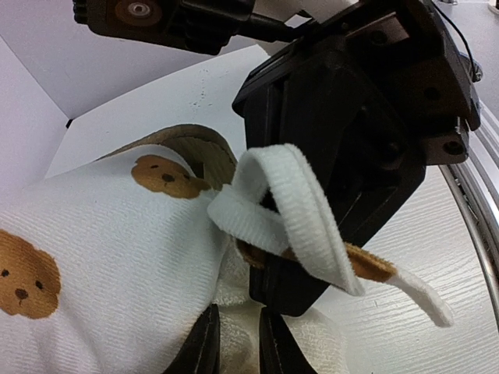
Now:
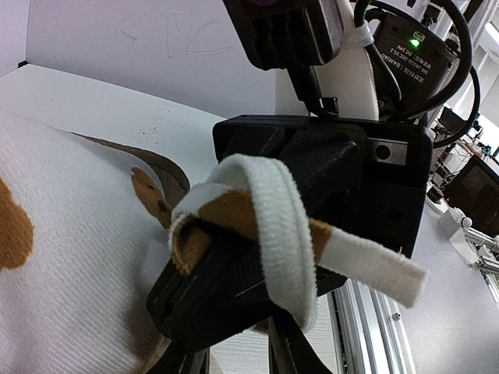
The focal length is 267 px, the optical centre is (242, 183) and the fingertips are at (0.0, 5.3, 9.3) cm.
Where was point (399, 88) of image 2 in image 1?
out of view
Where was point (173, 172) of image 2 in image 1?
[190, 133]
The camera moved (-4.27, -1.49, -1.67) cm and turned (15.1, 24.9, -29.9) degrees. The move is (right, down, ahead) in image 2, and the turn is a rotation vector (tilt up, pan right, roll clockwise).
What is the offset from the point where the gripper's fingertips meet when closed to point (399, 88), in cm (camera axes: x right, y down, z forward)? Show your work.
Same point in image 1: out of view, so can't triangulate
Depth by eye: about 12.6 cm
Right of the camera: about 8.9 cm
Down from the camera: about -5.4 cm
Offset = (right, down, depth) - fingertips = (8.9, -5.4, 12.6) - (0.0, 5.3, 9.3) = (8.9, -10.7, 3.3) cm
Would the fingertips close on that exact spot? no
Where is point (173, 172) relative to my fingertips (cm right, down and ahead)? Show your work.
Same point in image 1: (190, 133)
Lens distortion: small
Without the rotation = (190, 133) rotated by (-15.1, -24.9, 29.9) degrees = (79, 144)
Shift in x = 79 - 173 = -94 px
Pixels from centre = 79 - 242 = -163 px
Depth = (focal length * move right - pixels from centre * move ahead) / shift = (267 * (-4.27) - (-163) * (-1.67)) / (-94) = (-1140.09 - 272.21) / (-94) = -1412.3 / (-94) = 15.0 cm
Right of the camera = (x - centre x) * depth / focal length = (173 - 242) * 15.0 / 267 = -3.9 cm
Down from the camera = (y - centre y) * depth / focal length = (172 - 183) * 15.0 / 267 = -0.6 cm
Offset = (right, down, depth) - fingertips = (-3.9, -0.6, 15.0) - (0.0, 5.3, 9.3) = (-3.9, -5.9, 5.7) cm
Would the fingertips close on that exact spot? no
